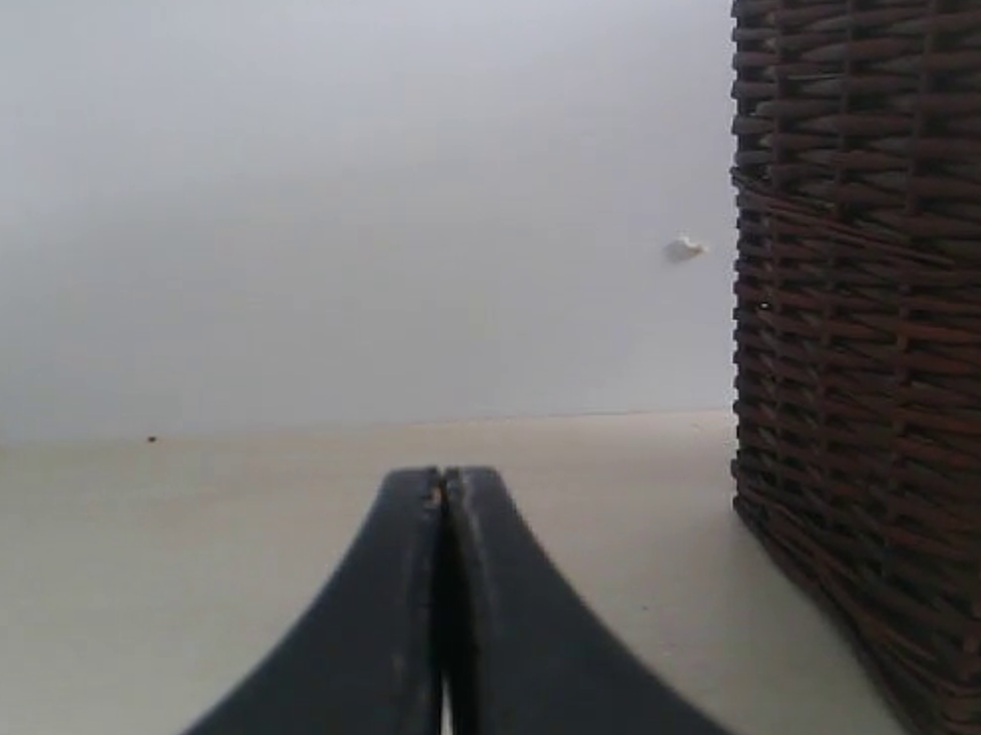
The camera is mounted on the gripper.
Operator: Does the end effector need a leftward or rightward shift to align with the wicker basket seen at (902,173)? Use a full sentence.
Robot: To grasp the wicker basket, the jaws have to slide right.
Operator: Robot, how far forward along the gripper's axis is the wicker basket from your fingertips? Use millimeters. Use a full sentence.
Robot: Along where the gripper points, the separation between its tips and the wicker basket is 258 mm.
